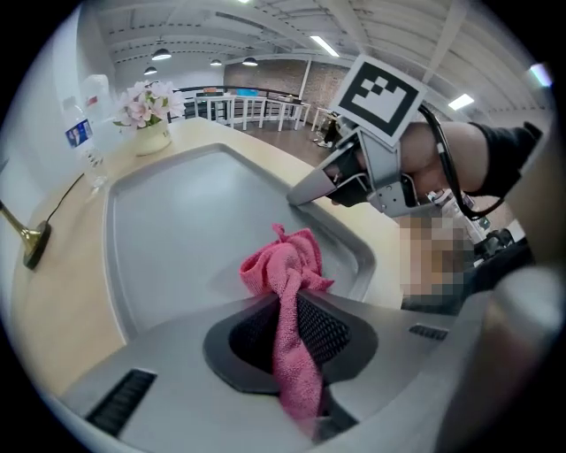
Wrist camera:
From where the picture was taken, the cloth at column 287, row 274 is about 0.108 m away.
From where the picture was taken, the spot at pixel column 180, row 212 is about 0.155 m away.
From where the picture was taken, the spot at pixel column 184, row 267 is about 0.116 m away.
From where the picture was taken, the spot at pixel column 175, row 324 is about 0.082 m away.
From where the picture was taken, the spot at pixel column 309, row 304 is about 0.082 m away.
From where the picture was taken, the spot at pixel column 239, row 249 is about 0.143 m away.
